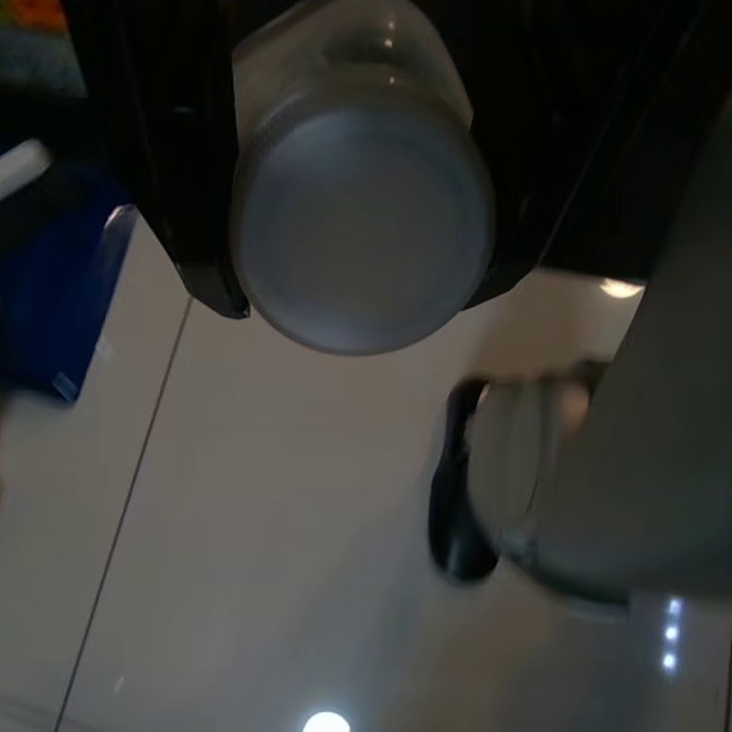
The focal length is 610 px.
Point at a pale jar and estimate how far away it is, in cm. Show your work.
Pixel: (359, 227)
Edge pixels: (235, 178), (488, 178)
Size in pixels = 488 − 235 = 253 px
True size ≈ 3.1 cm
Distance = focal length × true size ÷ size in pixels = 610 × 3.1 ÷ 253 = 7.5 cm
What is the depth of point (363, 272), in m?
0.081
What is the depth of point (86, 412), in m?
0.617
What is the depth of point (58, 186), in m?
0.601
